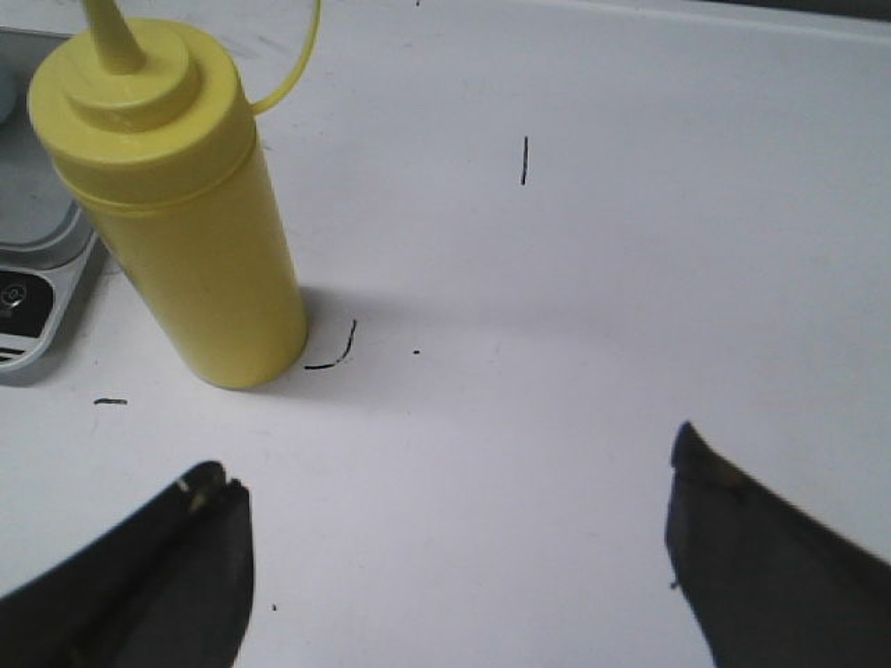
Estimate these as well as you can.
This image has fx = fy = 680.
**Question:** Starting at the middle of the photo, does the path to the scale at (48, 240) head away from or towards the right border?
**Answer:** away from

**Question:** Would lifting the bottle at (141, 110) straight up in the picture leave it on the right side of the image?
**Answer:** no

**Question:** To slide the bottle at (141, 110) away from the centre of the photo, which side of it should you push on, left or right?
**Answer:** right

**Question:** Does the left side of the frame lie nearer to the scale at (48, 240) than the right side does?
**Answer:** yes

